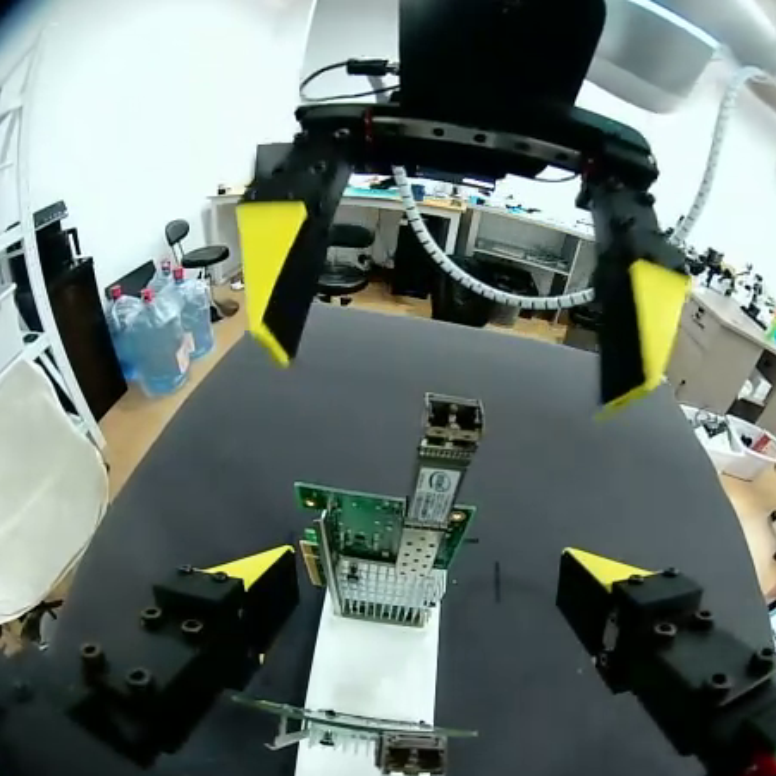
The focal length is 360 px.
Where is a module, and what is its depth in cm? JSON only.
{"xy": [381, 551], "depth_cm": 15.0}
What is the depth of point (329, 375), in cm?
41.9
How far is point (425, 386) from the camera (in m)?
0.43
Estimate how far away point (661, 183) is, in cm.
188.2
